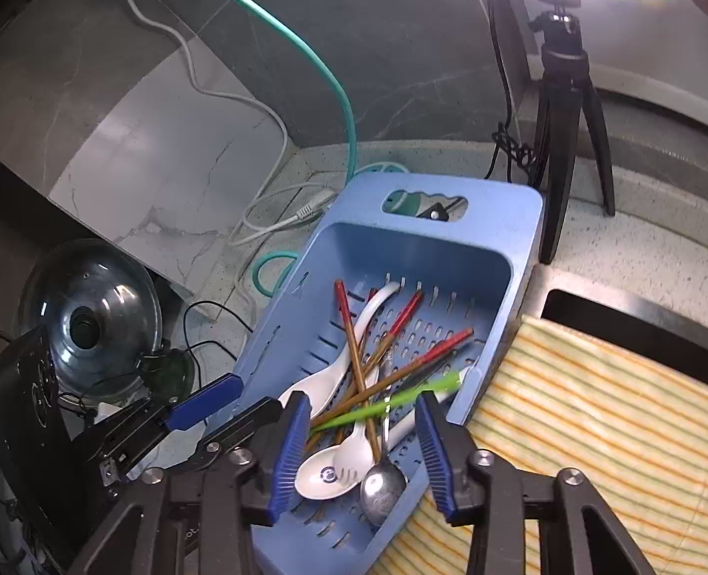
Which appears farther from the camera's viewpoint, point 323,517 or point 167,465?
point 167,465

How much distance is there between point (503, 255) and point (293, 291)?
0.17 m

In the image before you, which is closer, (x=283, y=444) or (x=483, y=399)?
(x=283, y=444)

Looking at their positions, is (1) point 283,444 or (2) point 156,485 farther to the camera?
(1) point 283,444

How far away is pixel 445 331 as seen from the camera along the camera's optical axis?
0.25 m

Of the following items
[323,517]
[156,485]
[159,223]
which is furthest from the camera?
[159,223]

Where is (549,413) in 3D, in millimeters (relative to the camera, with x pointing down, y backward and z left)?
(77, -155, -125)

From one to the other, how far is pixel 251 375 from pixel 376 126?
1.053 feet

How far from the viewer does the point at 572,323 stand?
0.670ft

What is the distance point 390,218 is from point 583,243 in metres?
0.19

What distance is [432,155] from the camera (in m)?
0.33

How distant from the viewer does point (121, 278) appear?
1.422 feet

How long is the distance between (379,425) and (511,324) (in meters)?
0.13

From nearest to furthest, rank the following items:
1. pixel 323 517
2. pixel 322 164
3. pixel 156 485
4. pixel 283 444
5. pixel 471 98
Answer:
pixel 156 485, pixel 283 444, pixel 323 517, pixel 471 98, pixel 322 164

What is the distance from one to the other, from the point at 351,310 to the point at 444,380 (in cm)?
13.0

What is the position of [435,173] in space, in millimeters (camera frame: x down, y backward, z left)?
(-141, -348, -97)

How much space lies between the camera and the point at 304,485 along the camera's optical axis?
0.20 m

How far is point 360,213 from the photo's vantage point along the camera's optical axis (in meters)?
0.26

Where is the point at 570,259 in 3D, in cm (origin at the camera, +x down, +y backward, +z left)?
(-3.1, -23.1, -19.6)

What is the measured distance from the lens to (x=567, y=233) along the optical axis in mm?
242

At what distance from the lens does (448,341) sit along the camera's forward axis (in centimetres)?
23.2

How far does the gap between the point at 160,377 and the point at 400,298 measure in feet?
1.36

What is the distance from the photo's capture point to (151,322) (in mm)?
468
